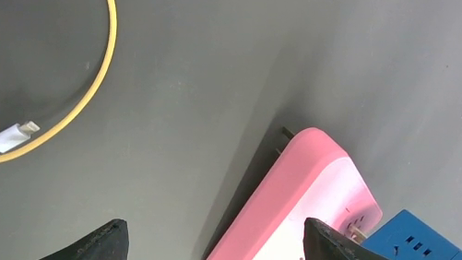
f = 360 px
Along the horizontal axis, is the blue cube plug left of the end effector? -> nope
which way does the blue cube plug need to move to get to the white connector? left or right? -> left
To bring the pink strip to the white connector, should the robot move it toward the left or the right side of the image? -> left
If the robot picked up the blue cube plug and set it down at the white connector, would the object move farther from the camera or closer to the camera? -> closer
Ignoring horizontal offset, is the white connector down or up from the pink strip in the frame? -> up
